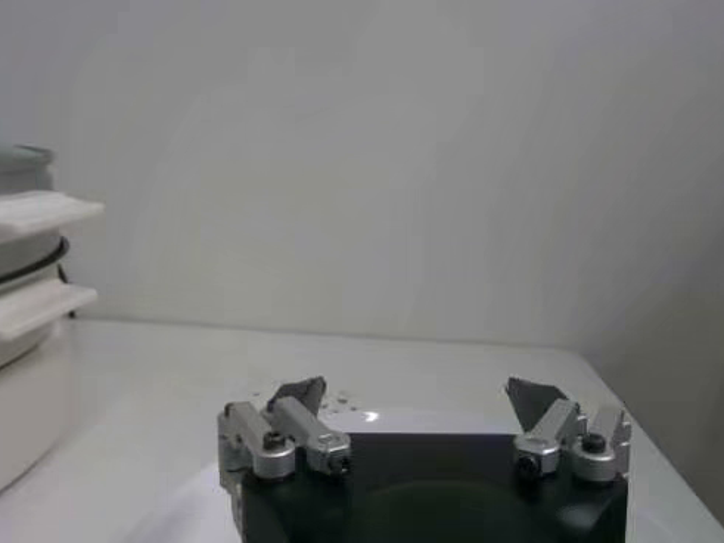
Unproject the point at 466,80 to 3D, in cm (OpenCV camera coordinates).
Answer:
(11.5, -20.9, 52.1)

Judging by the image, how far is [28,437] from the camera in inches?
14.03

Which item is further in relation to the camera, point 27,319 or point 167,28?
point 167,28

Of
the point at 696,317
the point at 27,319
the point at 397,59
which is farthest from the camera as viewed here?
the point at 696,317

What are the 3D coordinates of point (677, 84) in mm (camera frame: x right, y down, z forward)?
(345, -204, 501)

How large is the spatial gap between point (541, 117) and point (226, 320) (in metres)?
0.449

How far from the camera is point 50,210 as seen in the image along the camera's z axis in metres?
0.307

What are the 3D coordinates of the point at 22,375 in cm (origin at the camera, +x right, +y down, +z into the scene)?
(-23.4, 7.2, 34.9)

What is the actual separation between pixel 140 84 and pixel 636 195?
1.905 ft

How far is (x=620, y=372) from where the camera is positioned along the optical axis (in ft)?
1.973

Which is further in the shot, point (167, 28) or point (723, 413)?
point (723, 413)

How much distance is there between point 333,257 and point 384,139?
0.495 ft

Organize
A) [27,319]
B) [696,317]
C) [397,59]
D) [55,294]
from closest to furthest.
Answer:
1. [27,319]
2. [55,294]
3. [397,59]
4. [696,317]

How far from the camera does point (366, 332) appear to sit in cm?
61.2

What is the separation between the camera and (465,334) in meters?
0.603

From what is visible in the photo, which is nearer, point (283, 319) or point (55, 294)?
point (55, 294)

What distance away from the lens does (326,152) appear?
1.824ft

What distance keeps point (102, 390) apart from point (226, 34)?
15.31 inches

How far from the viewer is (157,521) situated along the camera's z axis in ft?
0.964

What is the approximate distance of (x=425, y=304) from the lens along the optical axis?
596 millimetres

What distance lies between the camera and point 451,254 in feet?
1.888

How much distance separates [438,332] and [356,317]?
10.6 centimetres

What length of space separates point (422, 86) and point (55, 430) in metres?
0.466
